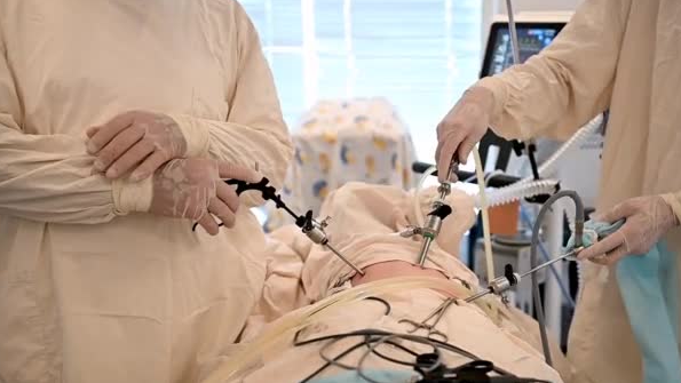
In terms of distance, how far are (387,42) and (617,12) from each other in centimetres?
200

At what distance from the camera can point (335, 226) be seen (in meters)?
1.66

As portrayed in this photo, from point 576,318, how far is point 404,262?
458 mm

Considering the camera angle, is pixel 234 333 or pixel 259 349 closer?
pixel 259 349

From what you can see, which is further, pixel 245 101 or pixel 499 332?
pixel 245 101

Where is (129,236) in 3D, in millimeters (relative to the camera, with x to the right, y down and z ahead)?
(-369, 78, 1237)

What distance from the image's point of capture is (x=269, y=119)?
57.9 inches

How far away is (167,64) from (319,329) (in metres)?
0.56

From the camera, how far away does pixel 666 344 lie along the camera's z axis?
1.33m

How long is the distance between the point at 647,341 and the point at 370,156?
1610mm

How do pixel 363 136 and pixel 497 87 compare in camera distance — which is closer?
pixel 497 87

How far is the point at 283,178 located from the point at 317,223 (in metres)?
0.19

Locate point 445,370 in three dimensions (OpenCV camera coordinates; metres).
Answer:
(0.13, 0.23, 0.90)

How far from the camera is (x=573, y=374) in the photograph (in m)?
1.58

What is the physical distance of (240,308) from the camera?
1430 millimetres

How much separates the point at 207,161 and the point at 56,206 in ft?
0.84

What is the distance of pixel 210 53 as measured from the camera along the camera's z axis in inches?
55.0

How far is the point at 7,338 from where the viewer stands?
1.20 metres

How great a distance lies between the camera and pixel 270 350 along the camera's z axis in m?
1.16

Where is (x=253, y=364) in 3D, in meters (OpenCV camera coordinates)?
(-0.14, 0.28, 1.16)

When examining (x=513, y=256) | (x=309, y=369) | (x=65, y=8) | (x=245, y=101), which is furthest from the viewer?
(x=513, y=256)

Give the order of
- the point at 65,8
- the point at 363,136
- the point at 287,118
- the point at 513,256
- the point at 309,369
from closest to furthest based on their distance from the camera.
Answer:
the point at 309,369 < the point at 65,8 < the point at 513,256 < the point at 363,136 < the point at 287,118

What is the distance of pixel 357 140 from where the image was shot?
9.14ft
